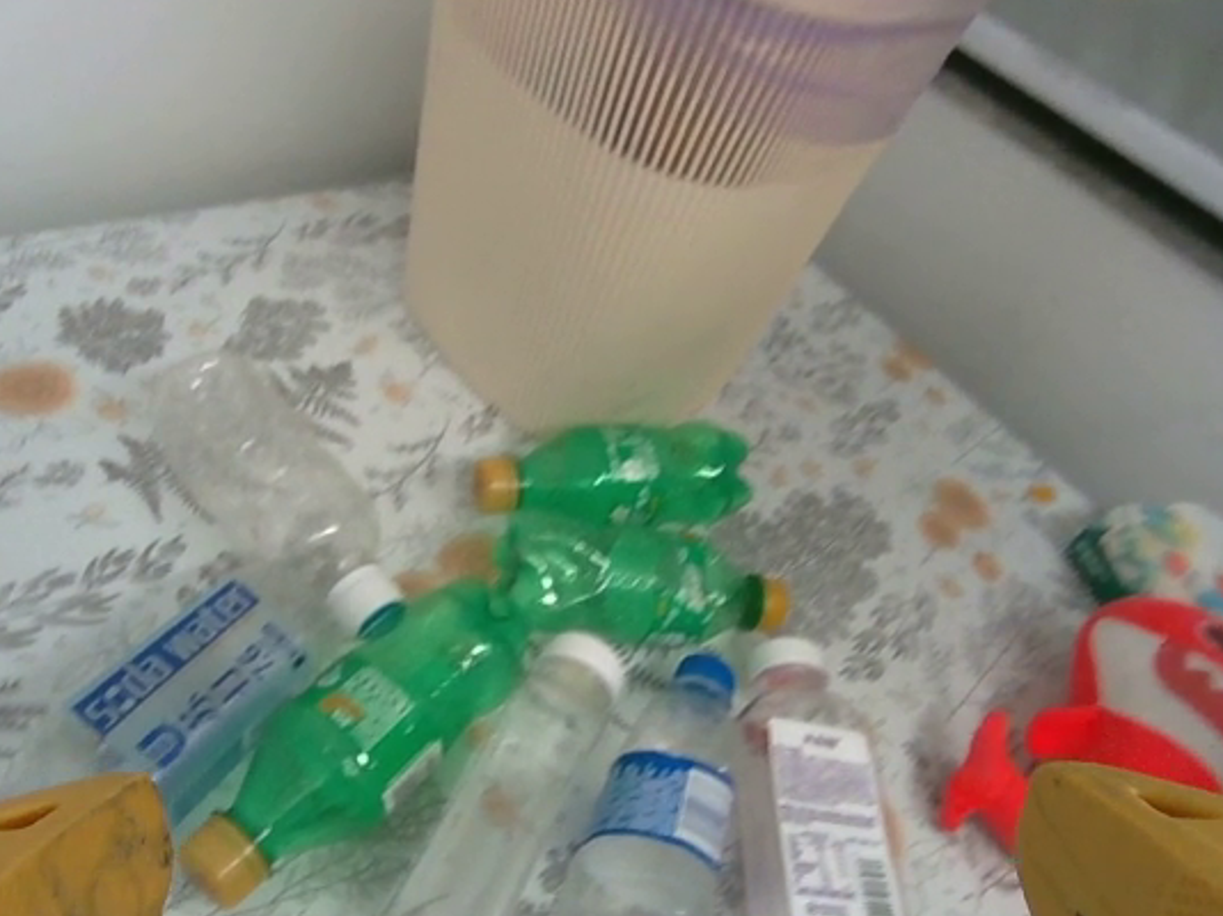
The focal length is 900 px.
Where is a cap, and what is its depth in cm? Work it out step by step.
Position in the image: (225, 862)
Opposite edges: (195, 832), (251, 889)
Size in the image = sqrt((251 - 195)**2 + (889 - 832)**2) = 80 px
Physical size ~ 2.9 cm
Distance = focal length * physical size / size in the image = 900 * 2.9 / 80 = 32.6 cm
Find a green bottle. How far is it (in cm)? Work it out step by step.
Position in the image: (358, 740)
Opposite edges: (204, 888), (499, 599)
Size in the image = sqrt((499 - 204)**2 + (888 - 599)**2) = 413 px
Physical size ~ 16.5 cm
Distance = focal length * physical size / size in the image = 900 * 16.5 / 413 = 36.0 cm
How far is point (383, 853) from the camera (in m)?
0.369
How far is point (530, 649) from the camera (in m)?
0.415
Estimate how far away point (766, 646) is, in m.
0.464
